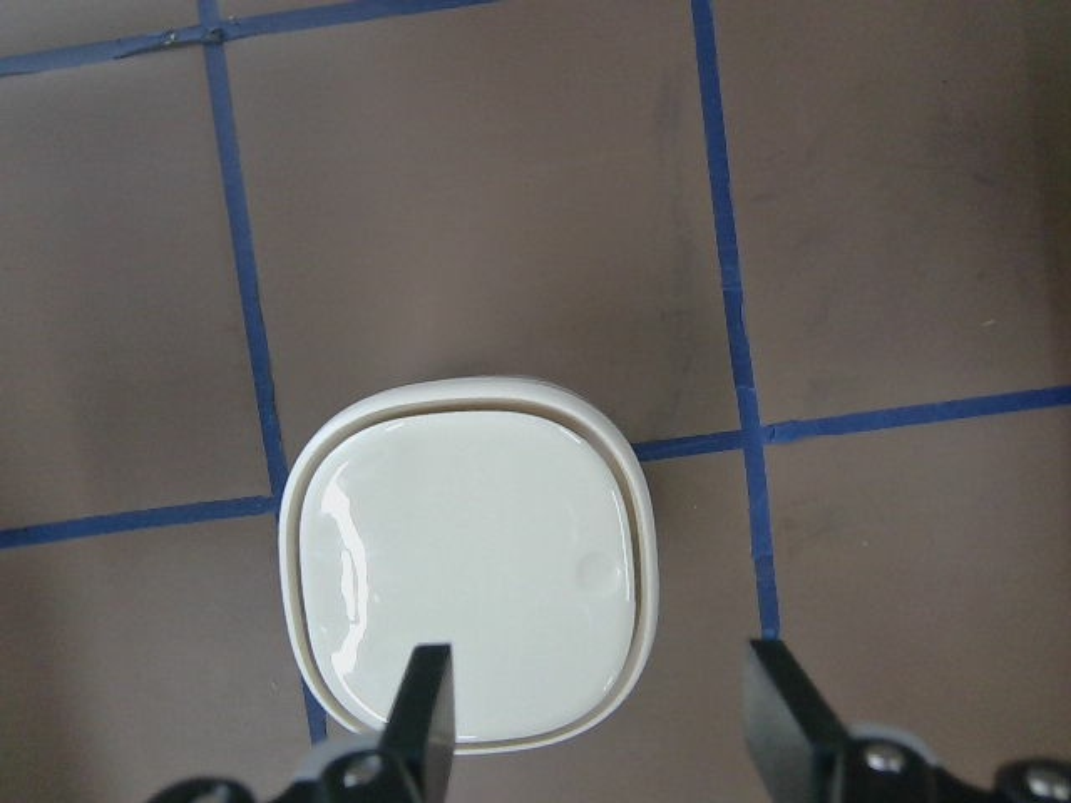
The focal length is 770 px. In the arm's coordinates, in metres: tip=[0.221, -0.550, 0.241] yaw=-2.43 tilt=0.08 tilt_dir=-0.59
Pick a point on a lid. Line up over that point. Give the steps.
Lid: at (469, 567)
Where the gripper would land: (582, 569)
Gap right in the image: about -0.039 m
Gap up in the image: about 0.001 m
Image right, in the arm's axes = (cos(yaw), sin(yaw)) = (cos(-2.43), sin(-2.43)) = (-0.757, -0.653)
Image up, in the arm's axes = (-sin(yaw), cos(yaw)) = (0.653, -0.757)
Move = gap right * image right + gap up * image up = -0.039 * (-0.757, -0.653) + 0.001 * (0.653, -0.757) = (0.030, 0.025) m
Target = tip + move = (0.221, -0.550) + (0.030, 0.025) = (0.251, -0.525) m
Distance to move = sqrt(0.030^2 + 0.025^2) = 0.039 m
Lined up already (within 0.02 m)? 0.039 >= 0.02, so no
